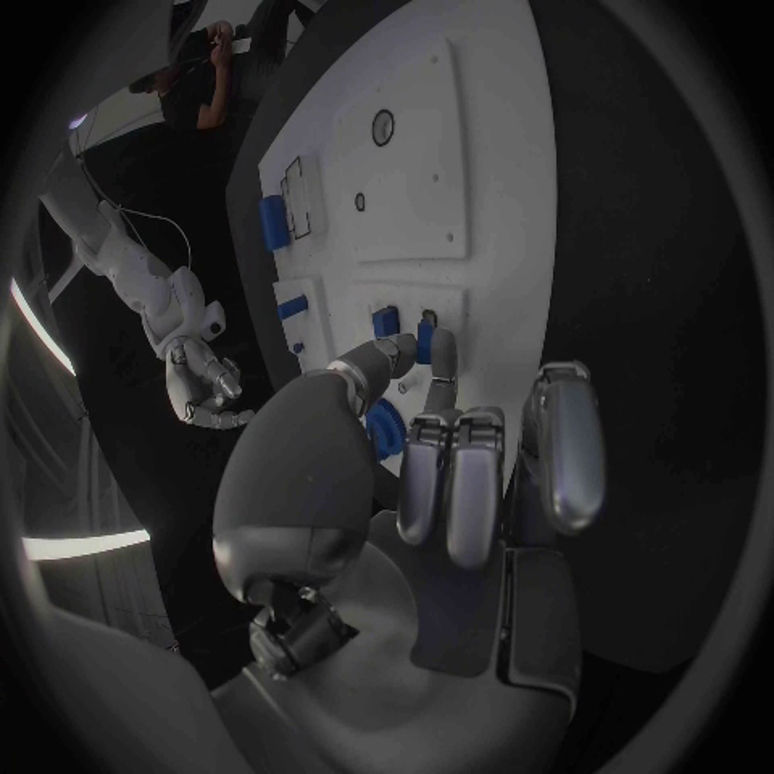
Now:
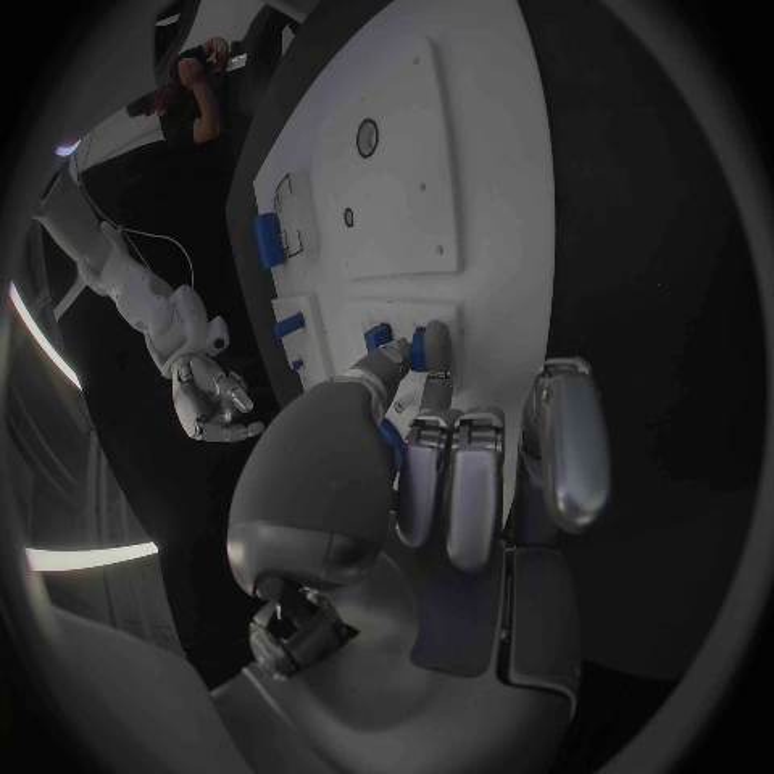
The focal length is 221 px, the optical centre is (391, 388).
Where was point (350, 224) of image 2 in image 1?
[361, 209]
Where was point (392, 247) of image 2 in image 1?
[403, 233]
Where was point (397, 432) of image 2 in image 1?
[400, 418]
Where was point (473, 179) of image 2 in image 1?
[483, 175]
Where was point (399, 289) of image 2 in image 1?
[406, 274]
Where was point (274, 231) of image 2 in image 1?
[280, 213]
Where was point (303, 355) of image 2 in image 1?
[305, 338]
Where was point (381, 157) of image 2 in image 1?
[395, 146]
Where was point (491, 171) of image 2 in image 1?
[500, 169]
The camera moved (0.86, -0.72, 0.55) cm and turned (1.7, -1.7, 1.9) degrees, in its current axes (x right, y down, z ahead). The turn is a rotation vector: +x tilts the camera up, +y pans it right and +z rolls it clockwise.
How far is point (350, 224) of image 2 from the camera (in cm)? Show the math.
In image 1: (361, 209)
Lens distortion: too large to triangulate
Depth by eye ~ 14.9 cm
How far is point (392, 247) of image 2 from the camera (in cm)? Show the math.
In image 1: (403, 233)
Lens distortion: too large to triangulate
Depth by eye ~ 13.2 cm
